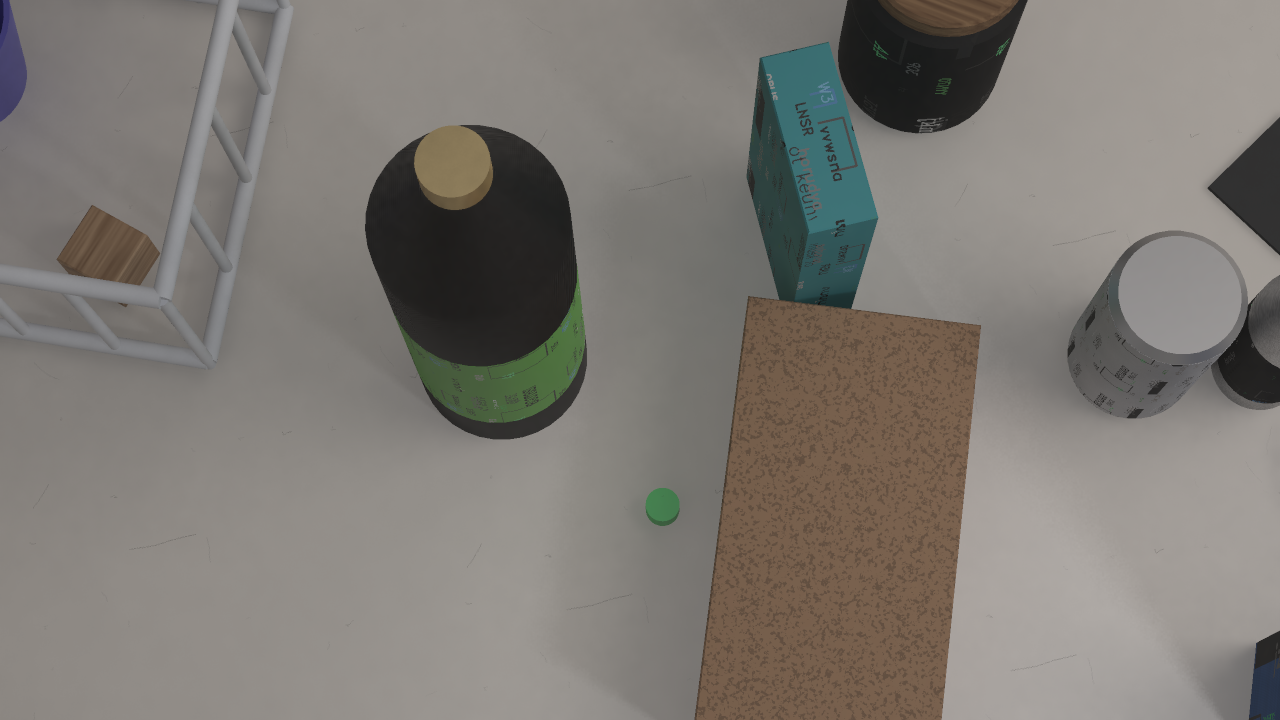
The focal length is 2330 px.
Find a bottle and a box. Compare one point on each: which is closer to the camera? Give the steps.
Bottle: pixel (482, 277), depth ≈ 96.3 cm
Box: pixel (809, 179), depth ≈ 106.0 cm
Compare the depths: 96.3 < 106.0
Answer: bottle
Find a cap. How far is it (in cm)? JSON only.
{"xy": [662, 506], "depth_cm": 118.4}
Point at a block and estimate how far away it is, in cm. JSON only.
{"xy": [108, 250], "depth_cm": 119.8}
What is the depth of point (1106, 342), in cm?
112.4
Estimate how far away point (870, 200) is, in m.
1.057
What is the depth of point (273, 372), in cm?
121.7
